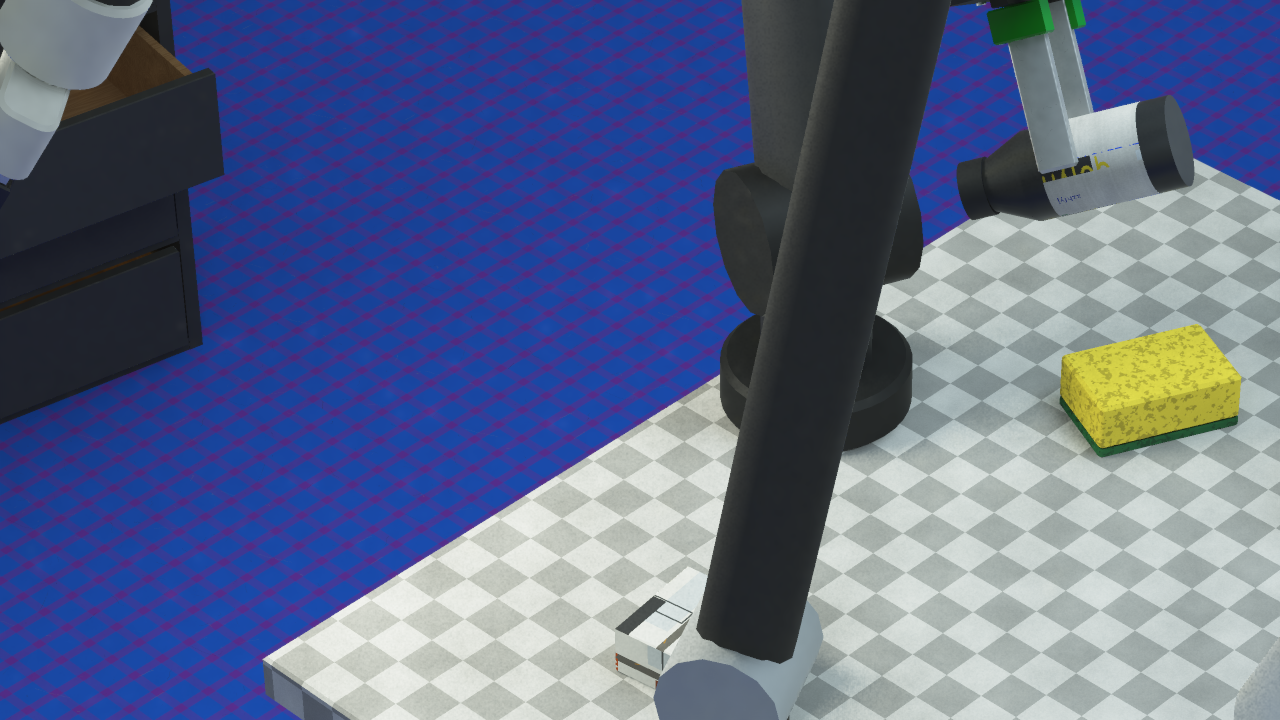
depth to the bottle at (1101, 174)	2.13 metres.
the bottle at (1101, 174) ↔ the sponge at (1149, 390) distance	0.43 metres.
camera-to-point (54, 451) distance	3.95 metres.
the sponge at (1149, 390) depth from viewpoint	2.53 metres.
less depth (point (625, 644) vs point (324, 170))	Point (625, 644).
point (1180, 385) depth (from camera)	2.54 metres.
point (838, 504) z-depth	2.51 metres.
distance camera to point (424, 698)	2.38 metres.
